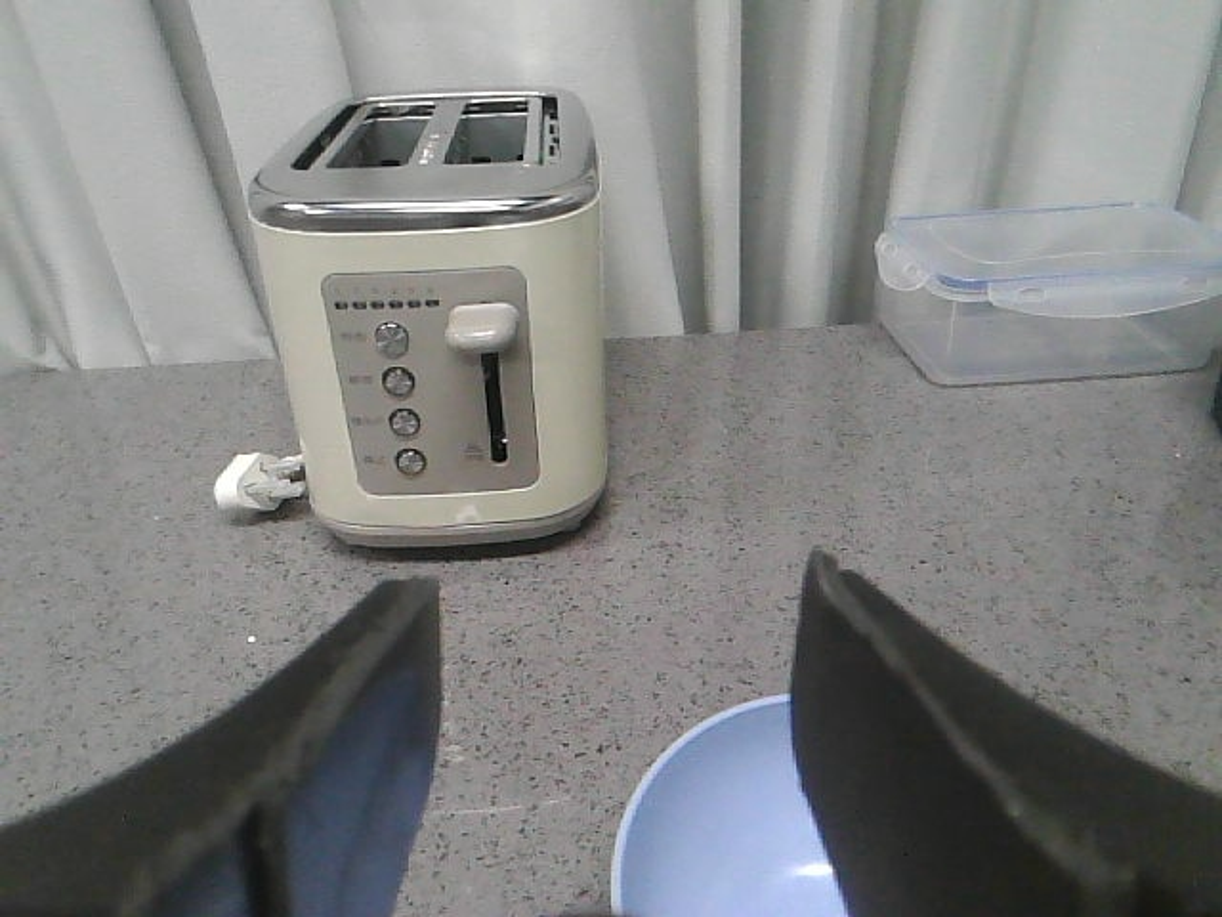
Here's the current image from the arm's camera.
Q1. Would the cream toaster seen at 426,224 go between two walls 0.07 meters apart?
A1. Nope.

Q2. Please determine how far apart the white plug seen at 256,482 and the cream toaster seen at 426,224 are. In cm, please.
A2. About 19.5 centimeters.

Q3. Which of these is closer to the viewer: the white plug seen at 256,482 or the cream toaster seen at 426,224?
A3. The cream toaster.

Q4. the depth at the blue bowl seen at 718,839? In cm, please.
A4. About 29.9 centimeters.

